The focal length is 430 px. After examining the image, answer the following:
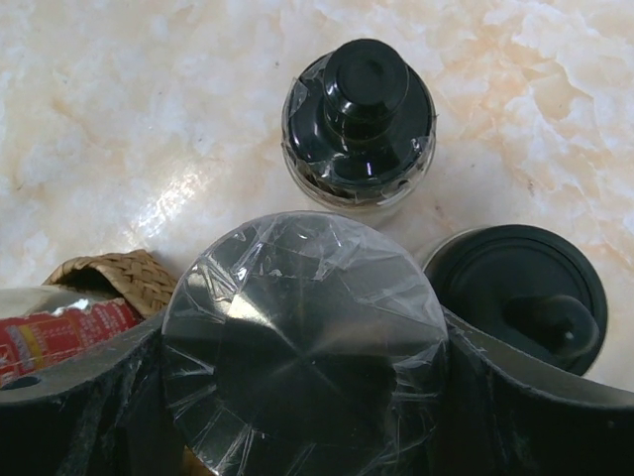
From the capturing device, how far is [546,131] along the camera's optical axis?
257mm

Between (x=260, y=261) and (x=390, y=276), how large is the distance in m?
0.031

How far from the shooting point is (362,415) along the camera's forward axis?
0.096 m

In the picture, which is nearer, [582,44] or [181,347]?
[181,347]

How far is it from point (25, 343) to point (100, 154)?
173 mm

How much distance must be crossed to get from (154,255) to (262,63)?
14.1 cm

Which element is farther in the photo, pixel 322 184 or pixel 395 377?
pixel 322 184

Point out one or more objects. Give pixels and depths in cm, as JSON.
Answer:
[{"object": "black-capped jar", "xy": [360, 119], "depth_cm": 12.8}, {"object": "silver-lidded jar", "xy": [305, 332], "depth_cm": 9.7}, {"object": "black-lidded jar", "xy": [517, 293], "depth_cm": 14.5}]

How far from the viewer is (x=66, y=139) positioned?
0.936 ft

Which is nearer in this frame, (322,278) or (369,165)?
(322,278)

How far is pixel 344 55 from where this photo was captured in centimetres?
12.6

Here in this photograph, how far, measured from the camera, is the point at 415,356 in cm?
9.8

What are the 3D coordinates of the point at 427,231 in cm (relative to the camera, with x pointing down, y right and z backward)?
(-0.4, 6.7, -26.0)

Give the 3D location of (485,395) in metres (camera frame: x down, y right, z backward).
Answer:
(0.031, 0.033, -0.084)

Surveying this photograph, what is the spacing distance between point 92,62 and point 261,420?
28.4cm

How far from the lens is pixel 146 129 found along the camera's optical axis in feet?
0.920

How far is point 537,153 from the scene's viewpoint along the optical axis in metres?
0.257

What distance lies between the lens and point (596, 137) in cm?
25.4
